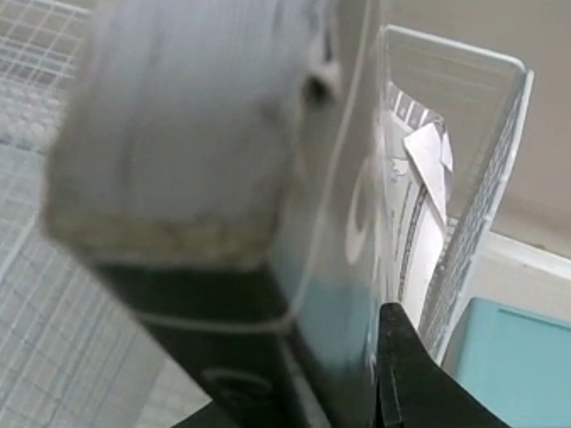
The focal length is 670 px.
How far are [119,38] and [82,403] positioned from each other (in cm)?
46.9

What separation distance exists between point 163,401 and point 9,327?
0.721 feet

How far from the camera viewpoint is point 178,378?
1.637ft

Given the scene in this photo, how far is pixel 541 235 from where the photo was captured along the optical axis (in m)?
0.53

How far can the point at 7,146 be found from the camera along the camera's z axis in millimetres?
601

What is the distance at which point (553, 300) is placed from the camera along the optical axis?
524mm

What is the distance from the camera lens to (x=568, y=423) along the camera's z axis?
1.083 feet

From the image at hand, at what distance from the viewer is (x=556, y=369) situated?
34.4cm

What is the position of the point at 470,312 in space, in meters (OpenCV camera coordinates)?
(0.103, 0.055, 0.362)

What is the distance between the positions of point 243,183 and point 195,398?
1.532ft

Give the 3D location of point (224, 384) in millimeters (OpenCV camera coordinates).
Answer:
(-6, 16, 66)

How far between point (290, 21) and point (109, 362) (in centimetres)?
48.2

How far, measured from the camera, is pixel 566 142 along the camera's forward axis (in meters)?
0.42

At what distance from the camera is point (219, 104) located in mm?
52

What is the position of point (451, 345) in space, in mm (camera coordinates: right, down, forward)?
(96, 76, 376)

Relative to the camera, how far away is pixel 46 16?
1.513 ft

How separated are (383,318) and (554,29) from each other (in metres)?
0.28
